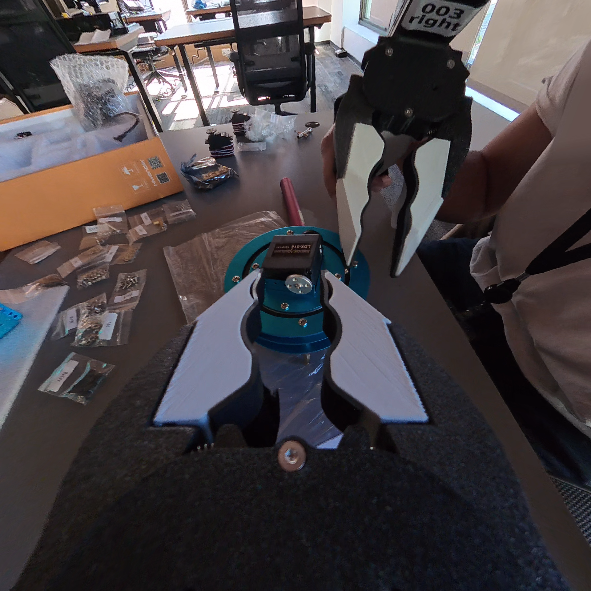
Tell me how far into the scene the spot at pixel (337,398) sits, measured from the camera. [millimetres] That's 71 millimetres.
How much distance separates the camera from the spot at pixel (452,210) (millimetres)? Roughly 369 millimetres.
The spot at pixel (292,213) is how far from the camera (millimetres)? Maybe 357 millimetres.
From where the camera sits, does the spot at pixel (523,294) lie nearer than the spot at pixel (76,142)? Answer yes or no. yes
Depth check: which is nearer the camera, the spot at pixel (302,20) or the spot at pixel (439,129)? The spot at pixel (439,129), I think.
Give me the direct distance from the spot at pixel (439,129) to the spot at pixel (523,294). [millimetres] Around 285 millimetres, point to point.
